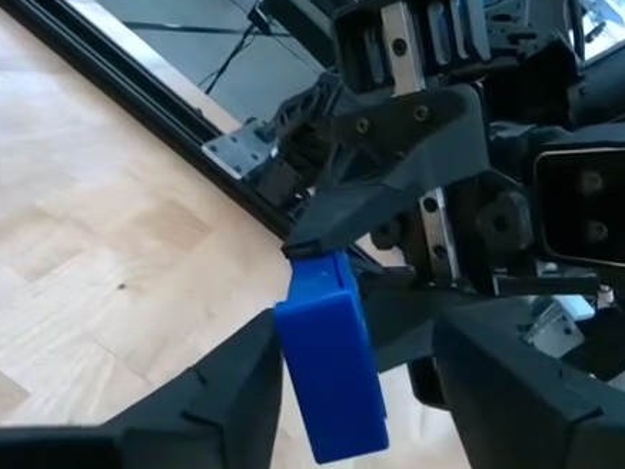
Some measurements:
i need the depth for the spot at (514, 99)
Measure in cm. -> Its depth is about 23.3cm.
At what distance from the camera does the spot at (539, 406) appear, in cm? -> 6.4cm or so.
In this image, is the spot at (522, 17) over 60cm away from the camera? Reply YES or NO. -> NO
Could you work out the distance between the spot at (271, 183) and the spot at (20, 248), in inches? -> It comes to 9.7in.
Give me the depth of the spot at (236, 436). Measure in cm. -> 6.6cm.
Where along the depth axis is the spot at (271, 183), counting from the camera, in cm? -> It's roughly 47.2cm from the lens.
